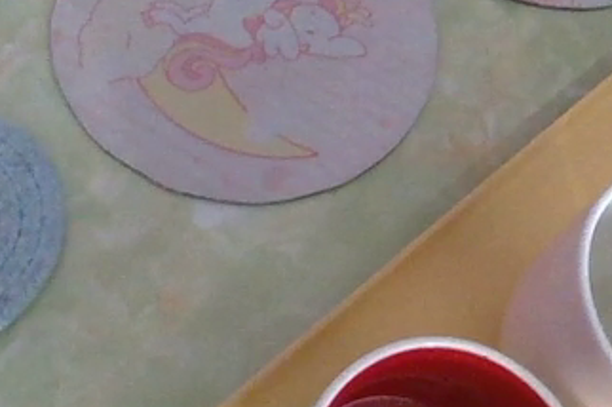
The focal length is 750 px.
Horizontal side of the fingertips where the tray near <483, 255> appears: right
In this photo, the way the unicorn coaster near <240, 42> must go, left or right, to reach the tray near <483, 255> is right.
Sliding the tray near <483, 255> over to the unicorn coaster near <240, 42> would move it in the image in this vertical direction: up.
